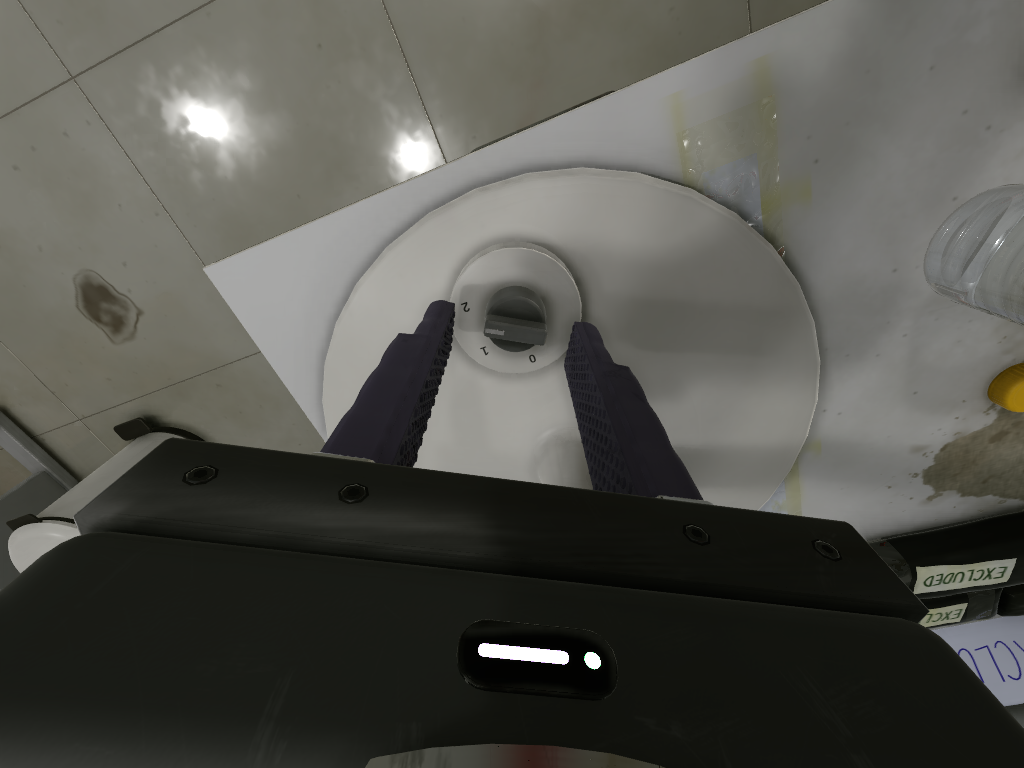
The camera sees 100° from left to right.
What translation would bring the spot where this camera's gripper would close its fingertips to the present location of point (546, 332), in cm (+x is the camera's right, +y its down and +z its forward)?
(1.7, -0.1, -0.1)

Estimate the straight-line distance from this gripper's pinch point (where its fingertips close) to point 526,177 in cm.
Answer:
8.2

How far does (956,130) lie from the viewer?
21.9cm

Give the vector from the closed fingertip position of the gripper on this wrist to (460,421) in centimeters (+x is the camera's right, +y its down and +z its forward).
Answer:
(-3.1, 4.6, 6.0)

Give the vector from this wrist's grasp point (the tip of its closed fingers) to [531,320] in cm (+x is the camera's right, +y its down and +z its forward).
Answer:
(1.0, -0.8, 0.7)

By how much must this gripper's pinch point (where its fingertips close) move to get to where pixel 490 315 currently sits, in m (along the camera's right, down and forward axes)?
(-0.010, -0.010, 0.002)

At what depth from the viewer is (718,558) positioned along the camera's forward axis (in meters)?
0.071

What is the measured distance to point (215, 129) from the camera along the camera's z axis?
869 millimetres

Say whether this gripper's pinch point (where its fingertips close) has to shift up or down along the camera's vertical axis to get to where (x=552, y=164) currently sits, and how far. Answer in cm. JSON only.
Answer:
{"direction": "up", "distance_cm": 9.2}

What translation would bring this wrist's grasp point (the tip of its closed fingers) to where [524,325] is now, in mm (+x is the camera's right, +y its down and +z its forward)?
(6, -4, -2)

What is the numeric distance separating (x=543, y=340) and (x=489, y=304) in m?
0.034

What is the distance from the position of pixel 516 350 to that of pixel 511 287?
32 millimetres

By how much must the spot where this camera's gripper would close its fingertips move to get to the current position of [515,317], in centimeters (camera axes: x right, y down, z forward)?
(0.2, -0.9, 0.6)

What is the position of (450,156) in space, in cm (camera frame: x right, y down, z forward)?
(-12.6, -46.7, 89.1)

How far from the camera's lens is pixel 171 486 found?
66 mm

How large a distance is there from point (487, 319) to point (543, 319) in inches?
1.13

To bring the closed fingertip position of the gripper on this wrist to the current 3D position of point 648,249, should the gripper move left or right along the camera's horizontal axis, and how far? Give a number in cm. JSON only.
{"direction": "right", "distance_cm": 7.2}

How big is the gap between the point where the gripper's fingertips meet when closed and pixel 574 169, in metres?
0.091

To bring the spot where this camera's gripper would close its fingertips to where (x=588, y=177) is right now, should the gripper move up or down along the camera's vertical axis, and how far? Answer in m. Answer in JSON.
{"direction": "up", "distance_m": 0.080}

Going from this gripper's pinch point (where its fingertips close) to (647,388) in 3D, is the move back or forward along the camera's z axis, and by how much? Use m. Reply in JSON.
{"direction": "forward", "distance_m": 0.047}
